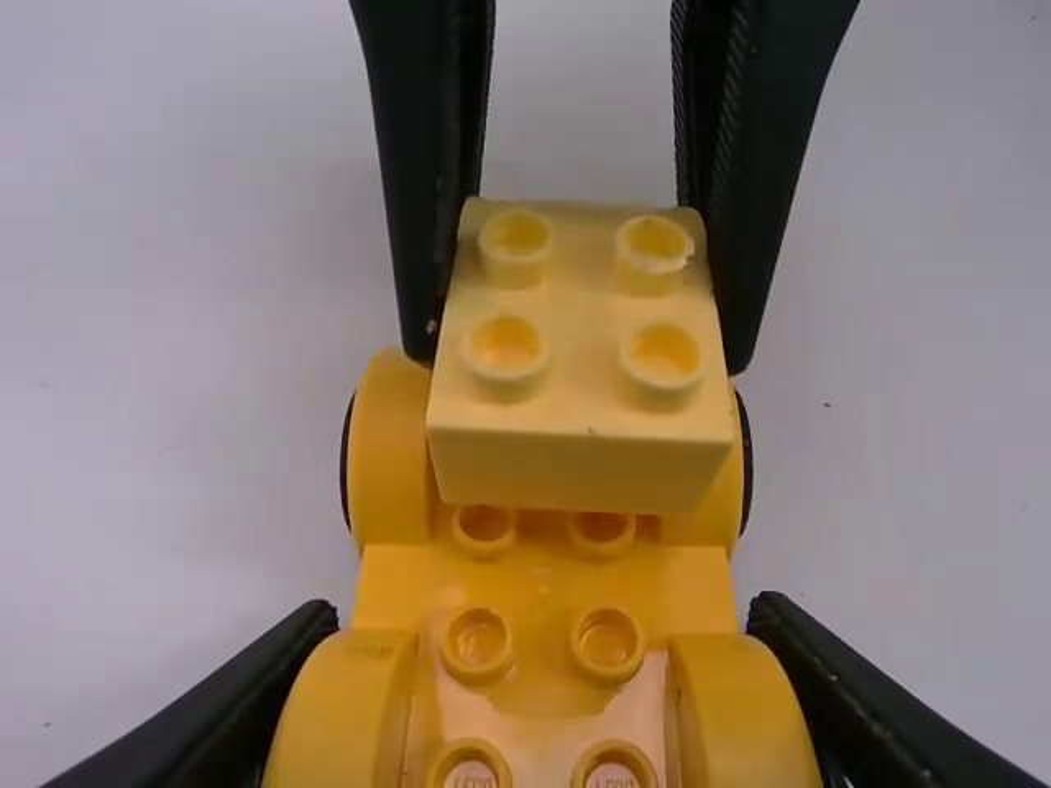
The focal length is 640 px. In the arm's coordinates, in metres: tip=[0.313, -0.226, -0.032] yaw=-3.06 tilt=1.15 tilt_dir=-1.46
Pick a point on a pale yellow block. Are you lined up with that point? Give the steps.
Pale yellow block: pixel (583, 450)
Going straight down, the gripper lands at: (542, 632)
Error right in the image ≈ 0.008 m
Error up in the image ≈ 0.006 m
Image right, in the arm's axes = (cos(yaw), sin(yaw)) = (cos(-3.06), sin(-3.06)) = (-0.997, -0.082)
Image up, in the arm's axes = (-sin(yaw), cos(yaw)) = (0.082, -0.997)
Move = error right · image right + error up · image up = 0.008 · (-0.997, -0.082) + 0.006 · (0.082, -0.997) = (-0.007, -0.007) m
Target = tip + move = (0.313, -0.226) + (-0.007, -0.007) = (0.306, -0.233) m
Distance to move = √((-0.007)² + (-0.007)²) = 0.010 m
Lined up (within 0.02 m)? 0.010 < 0.02, so yes
